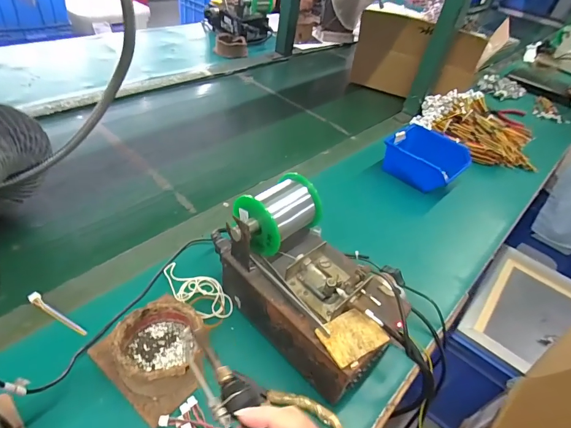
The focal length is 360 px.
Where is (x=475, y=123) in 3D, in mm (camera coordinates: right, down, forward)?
(403, -192, 768)

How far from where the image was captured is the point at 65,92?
75.5 cm

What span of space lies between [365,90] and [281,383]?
815mm

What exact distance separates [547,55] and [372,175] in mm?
1169

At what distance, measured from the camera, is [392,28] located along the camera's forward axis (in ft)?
2.809

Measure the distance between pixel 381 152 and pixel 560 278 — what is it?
761 millimetres

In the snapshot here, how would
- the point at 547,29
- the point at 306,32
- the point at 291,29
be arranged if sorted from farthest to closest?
the point at 547,29 > the point at 306,32 > the point at 291,29

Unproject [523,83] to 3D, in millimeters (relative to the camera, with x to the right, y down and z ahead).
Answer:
(754, -414, 1153)

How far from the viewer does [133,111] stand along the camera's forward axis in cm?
74.1

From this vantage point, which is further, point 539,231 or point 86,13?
point 86,13

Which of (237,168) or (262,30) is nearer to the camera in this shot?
(237,168)

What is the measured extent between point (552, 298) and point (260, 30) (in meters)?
1.197

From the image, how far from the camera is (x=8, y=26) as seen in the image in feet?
6.322

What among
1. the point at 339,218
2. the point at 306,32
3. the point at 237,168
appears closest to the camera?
the point at 237,168

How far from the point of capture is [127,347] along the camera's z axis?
36.6cm

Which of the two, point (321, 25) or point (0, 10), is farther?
point (0, 10)

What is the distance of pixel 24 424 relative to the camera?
0.306 meters

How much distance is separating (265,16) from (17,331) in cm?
108.3

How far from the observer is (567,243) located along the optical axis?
132.8 centimetres

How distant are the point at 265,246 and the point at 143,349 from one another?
16.7cm

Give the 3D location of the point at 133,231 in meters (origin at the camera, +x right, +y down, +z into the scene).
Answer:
(-0.221, 0.025, 0.511)

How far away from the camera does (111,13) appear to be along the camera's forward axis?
2209 millimetres

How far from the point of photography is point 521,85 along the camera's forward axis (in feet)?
3.754
